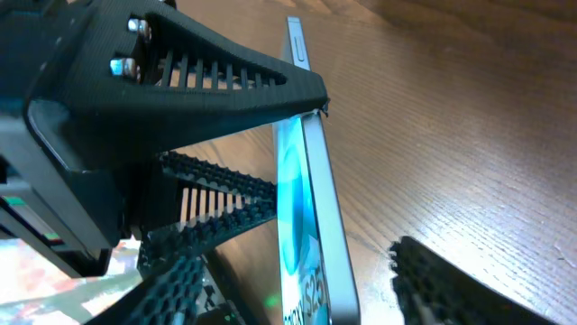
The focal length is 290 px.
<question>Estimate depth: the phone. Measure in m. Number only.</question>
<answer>0.072</answer>
